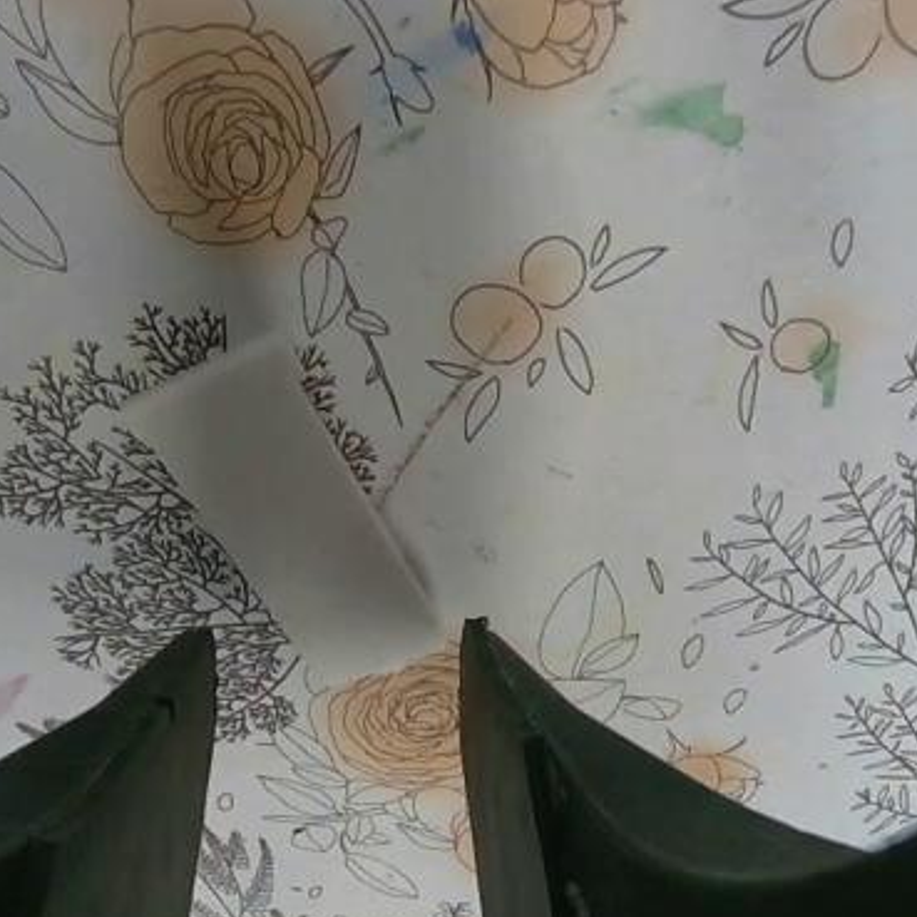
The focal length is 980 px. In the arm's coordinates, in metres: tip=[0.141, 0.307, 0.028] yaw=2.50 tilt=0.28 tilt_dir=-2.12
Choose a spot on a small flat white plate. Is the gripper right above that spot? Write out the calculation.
Small flat white plate: at (284, 503)
Going straight down, the gripper lands at: (340, 593)
Offset right in the image: about -0.008 m
Offset up in the image: about 0.018 m
Image right, in the arm's axes = (cos(yaw), sin(yaw)) = (cos(2.50), sin(2.50)) = (-0.801, 0.598)
Image up, in the arm's axes = (-sin(yaw), cos(yaw)) = (-0.598, -0.801)
Move = offset right * image right + offset up * image up = -0.008 * (-0.801, 0.598) + 0.018 * (-0.598, -0.801) = (-0.004, -0.019) m
New position = tip + move = (0.141, 0.307) + (-0.004, -0.019) = (0.137, 0.288) m
Distance to move = sqrt((-0.004)^2 + (-0.019)^2) = 0.019 m
Lined up (within 0.02 m)? 0.019 < 0.02, so yes
